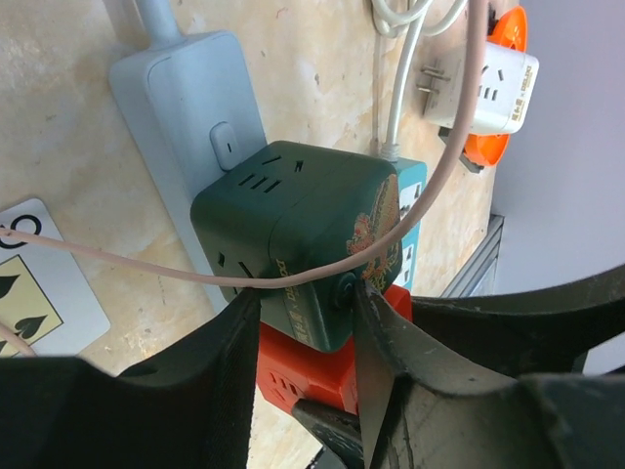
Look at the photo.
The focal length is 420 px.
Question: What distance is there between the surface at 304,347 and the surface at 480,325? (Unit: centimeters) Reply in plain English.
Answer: As the crow flies, the surface at 304,347 to the surface at 480,325 is 7.6 centimeters.

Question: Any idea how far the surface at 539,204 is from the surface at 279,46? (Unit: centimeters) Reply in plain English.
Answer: The segment joining the surface at 539,204 and the surface at 279,46 has a length of 55.6 centimeters.

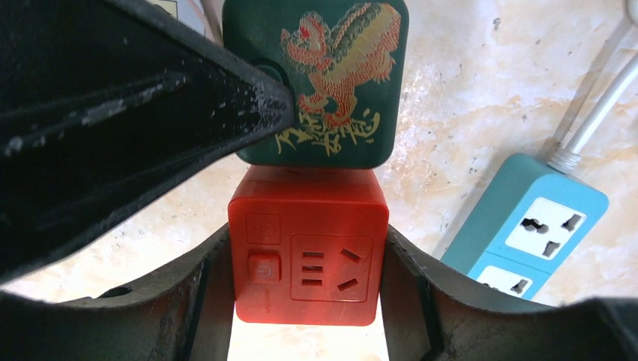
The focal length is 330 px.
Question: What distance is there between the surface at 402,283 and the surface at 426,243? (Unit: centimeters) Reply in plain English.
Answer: As the crow flies, the surface at 402,283 to the surface at 426,243 is 13.4 centimeters.

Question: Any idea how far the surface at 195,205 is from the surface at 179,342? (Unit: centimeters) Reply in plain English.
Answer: The segment joining the surface at 195,205 and the surface at 179,342 has a length of 15.3 centimeters.

